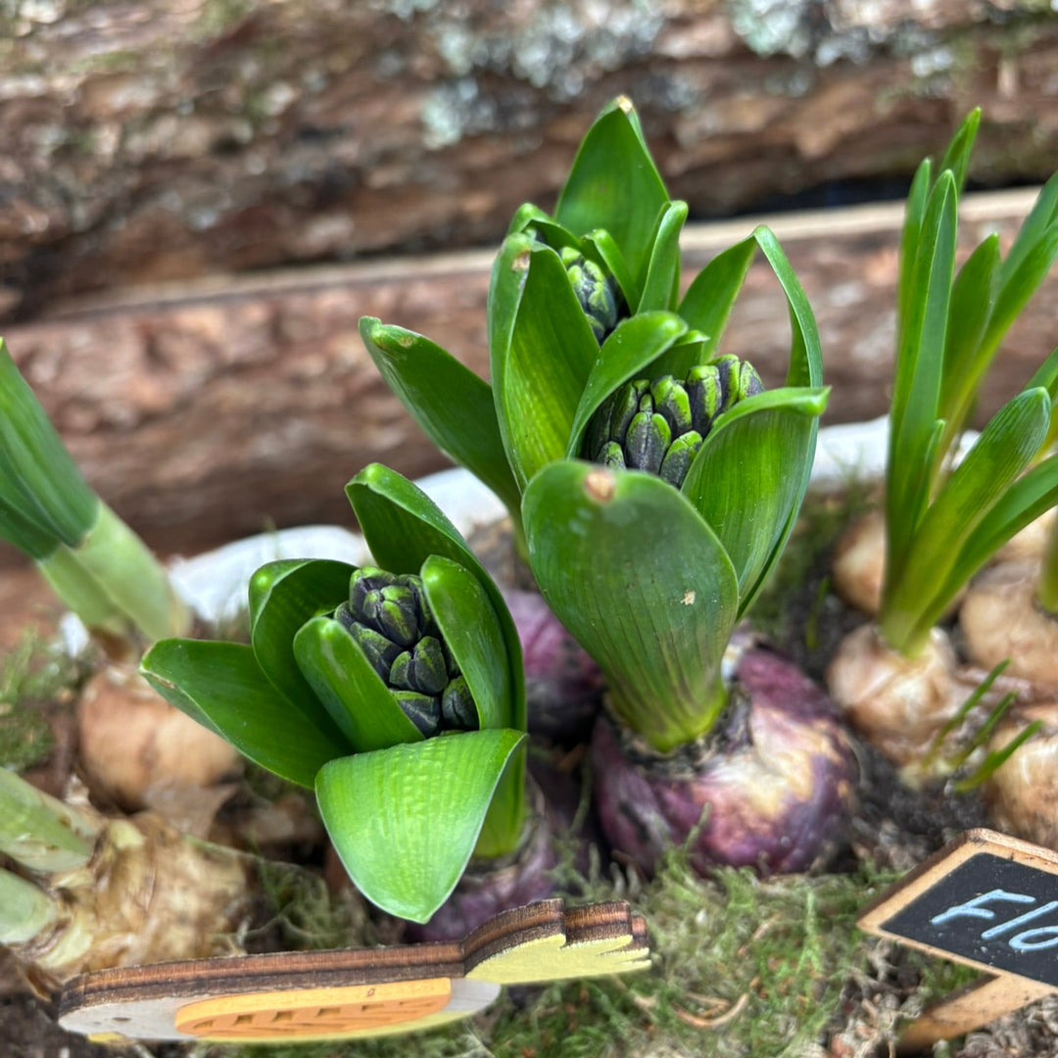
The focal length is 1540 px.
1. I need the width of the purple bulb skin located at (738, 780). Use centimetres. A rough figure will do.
6 centimetres
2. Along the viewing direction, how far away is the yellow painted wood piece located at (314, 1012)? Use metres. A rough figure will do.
0.31 metres
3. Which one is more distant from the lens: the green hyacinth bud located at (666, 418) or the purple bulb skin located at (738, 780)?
the purple bulb skin
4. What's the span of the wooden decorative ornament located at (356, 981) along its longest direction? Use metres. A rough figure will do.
0.12 metres
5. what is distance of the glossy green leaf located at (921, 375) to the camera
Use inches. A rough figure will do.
13 inches
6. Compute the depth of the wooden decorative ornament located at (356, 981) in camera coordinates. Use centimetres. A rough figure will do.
30 centimetres
